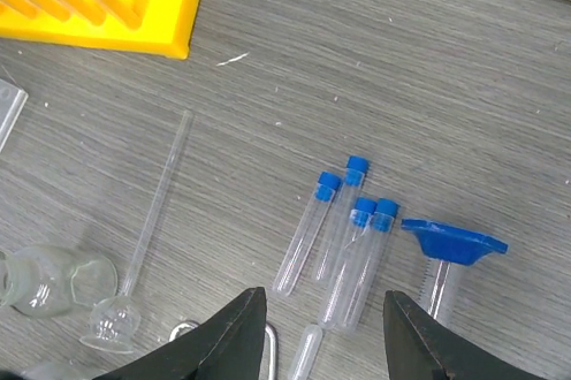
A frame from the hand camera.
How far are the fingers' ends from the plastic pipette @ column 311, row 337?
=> 14.0 cm
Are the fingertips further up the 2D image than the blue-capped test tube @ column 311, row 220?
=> no
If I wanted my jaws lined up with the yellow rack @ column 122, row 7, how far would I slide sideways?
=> 14.1 cm to the left
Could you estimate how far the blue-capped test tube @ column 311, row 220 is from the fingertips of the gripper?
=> 14.9 cm
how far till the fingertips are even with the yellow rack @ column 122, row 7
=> 24.1 cm
